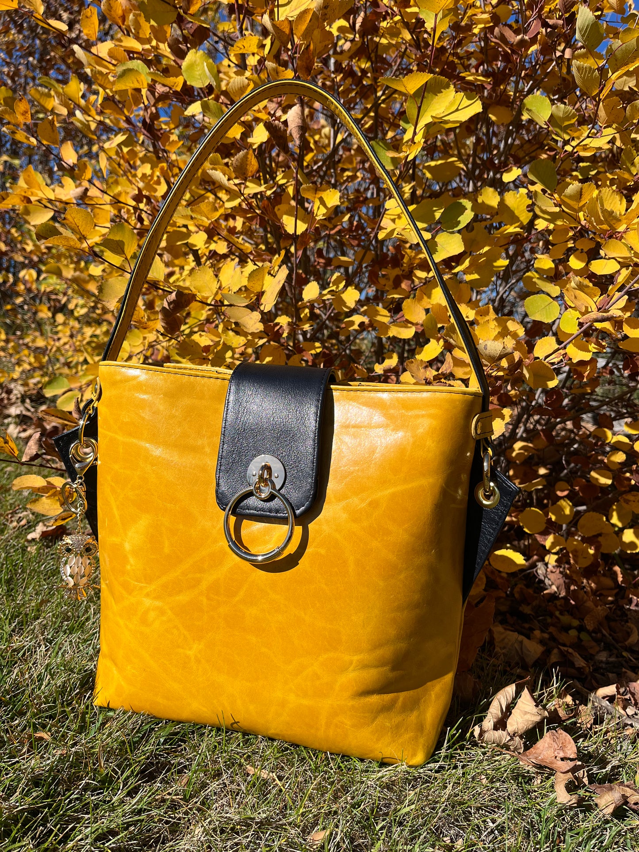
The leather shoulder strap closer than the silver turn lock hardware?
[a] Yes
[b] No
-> [b] No
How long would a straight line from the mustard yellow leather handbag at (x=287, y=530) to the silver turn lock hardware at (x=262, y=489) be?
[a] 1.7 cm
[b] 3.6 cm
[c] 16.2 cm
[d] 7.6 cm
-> [b] 3.6 cm
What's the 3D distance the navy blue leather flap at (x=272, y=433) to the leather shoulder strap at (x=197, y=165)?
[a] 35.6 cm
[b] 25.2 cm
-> [b] 25.2 cm
